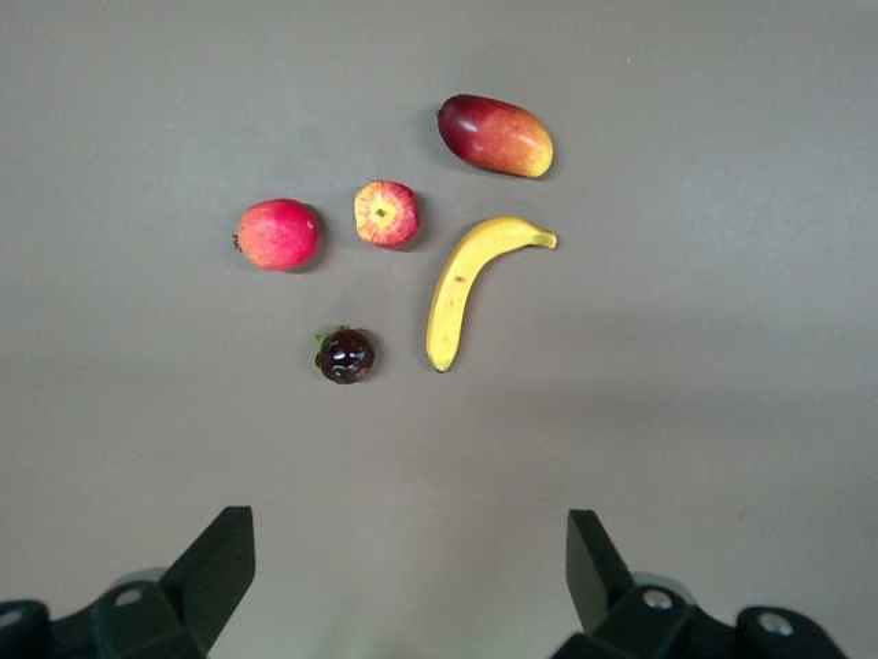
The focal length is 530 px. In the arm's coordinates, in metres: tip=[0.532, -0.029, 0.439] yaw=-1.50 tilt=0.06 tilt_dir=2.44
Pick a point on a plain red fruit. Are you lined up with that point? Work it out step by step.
Plain red fruit: at (276, 236)
Where the gripper would land: (450, 343)
Offset right in the picture ≈ -0.170 m
Offset up in the picture ≈ 0.114 m
Picture right, in the arm's axes = (cos(yaw), sin(yaw)) = (cos(-1.50), sin(-1.50)) = (0.071, -0.997)
Picture up, in the arm's axes = (-sin(yaw), cos(yaw)) = (0.997, 0.071)
Move = offset right * picture right + offset up * picture up = -0.170 * (0.071, -0.997) + 0.114 * (0.997, 0.071) = (0.102, 0.178) m
Goal = tip + move = (0.532, -0.029) + (0.102, 0.178) = (0.634, 0.149) m
Distance to move = sqrt(0.102^2 + 0.178^2) = 0.205 m
Lined up (within 0.02 m)? 0.205 >= 0.02, so no
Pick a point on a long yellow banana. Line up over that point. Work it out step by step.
Long yellow banana: at (495, 236)
Where the gripper would land: (450, 343)
Offset right in the picture ≈ 0.050 m
Offset up in the picture ≈ 0.112 m
Picture right, in the arm's axes = (cos(yaw), sin(yaw)) = (cos(-1.50), sin(-1.50)) = (0.071, -0.997)
Picture up, in the arm's axes = (-sin(yaw), cos(yaw)) = (0.997, 0.071)
Move = offset right * picture right + offset up * picture up = 0.050 * (0.071, -0.997) + 0.112 * (0.997, 0.071) = (0.115, -0.042) m
Goal = tip + move = (0.532, -0.029) + (0.115, -0.042) = (0.647, -0.071) m
Distance to move = sqrt(0.115^2 + (-0.042)^2) = 0.122 m
Already lined up (within 0.02 m)? 0.122 >= 0.02, so no
